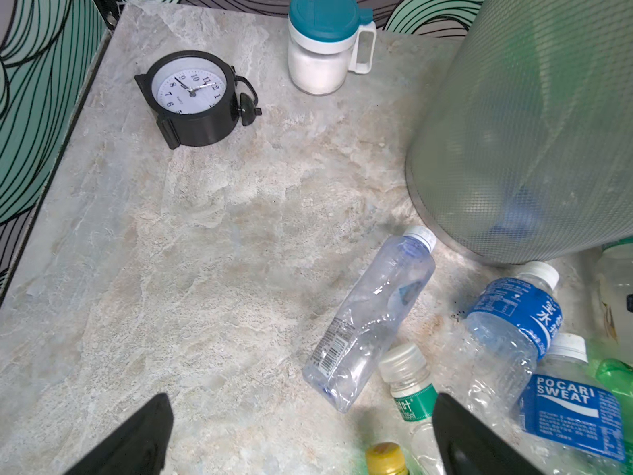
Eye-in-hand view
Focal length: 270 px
Query: Should a planner that only sees the right half of the picture be able to grasp the black alarm clock located at (188, 84)?
Result: No.
Query: A tray lid slides in from the camera's right side. Which is hidden last: the green label located at (416, 405) or the white jar located at (320, 56)?
Result: The white jar.
Query: When the black alarm clock located at (188, 84) is dragged toward the photo's centre, which side of it trails, left or right?
Result: Left.
Query: Does hugging the right side of the frame give less or more clearance from the green label located at (416, 405) than hugging the left side?
Result: Less.
Query: If a second camera were placed far out along the first camera's view direction, facing back at it, which object would it see as more distant, the white jar located at (320, 56) or the green label located at (416, 405)?
Result: The green label.
